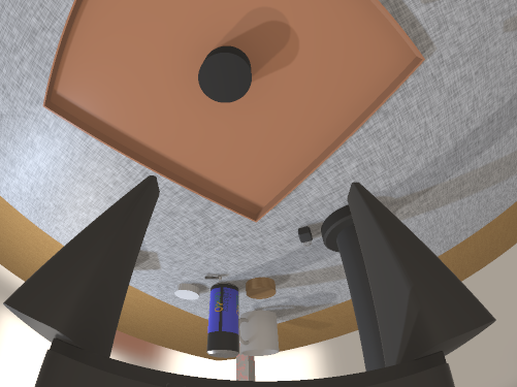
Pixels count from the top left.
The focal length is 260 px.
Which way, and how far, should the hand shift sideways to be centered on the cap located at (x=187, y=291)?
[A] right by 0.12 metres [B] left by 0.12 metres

[B] left by 0.12 metres

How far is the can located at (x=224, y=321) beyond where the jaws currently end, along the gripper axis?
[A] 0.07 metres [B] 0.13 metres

[A] 0.07 metres

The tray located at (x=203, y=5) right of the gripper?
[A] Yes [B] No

[B] No

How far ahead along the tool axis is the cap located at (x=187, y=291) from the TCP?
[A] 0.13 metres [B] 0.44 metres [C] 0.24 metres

[A] 0.13 metres

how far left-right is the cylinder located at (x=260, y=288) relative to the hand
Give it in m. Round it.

Right by 0.01 metres

